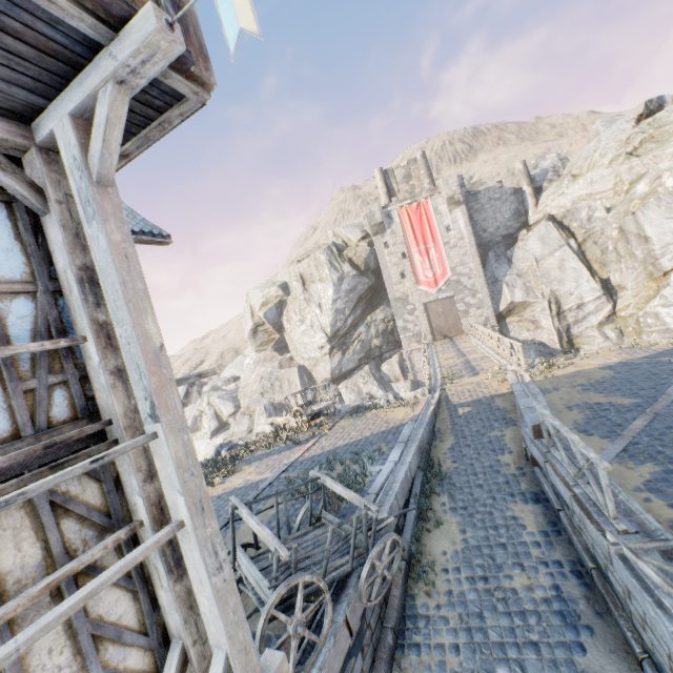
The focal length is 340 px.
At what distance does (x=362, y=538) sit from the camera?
5859 mm

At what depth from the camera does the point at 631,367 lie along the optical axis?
39.3 ft

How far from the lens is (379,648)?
616 cm

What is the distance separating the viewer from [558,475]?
7031 mm

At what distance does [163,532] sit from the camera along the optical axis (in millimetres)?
2936

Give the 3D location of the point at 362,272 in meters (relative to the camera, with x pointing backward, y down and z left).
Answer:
(-36.12, -6.83, -2.77)

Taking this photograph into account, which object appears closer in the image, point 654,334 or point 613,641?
point 613,641

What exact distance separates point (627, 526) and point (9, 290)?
8.36m

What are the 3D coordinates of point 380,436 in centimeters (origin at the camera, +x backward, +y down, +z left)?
(-1214, 362, -157)

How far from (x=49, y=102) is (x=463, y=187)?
111 ft

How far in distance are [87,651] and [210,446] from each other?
119ft

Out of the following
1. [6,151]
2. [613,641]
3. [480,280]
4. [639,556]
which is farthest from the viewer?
[480,280]

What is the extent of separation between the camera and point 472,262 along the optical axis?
31.8m

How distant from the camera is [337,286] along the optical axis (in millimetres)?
35375

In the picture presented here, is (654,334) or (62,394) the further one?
(654,334)

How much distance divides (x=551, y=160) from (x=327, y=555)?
41.0 metres

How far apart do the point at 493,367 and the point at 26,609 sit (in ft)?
53.4

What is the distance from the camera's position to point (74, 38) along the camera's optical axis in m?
2.56

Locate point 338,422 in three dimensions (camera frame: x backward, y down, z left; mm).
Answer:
(-15484, 3944, -73)

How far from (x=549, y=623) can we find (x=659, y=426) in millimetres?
5113

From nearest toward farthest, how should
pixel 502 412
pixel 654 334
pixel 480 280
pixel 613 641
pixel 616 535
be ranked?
pixel 616 535
pixel 613 641
pixel 502 412
pixel 654 334
pixel 480 280

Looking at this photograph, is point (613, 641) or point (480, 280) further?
point (480, 280)

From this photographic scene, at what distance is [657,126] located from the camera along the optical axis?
88.6 feet
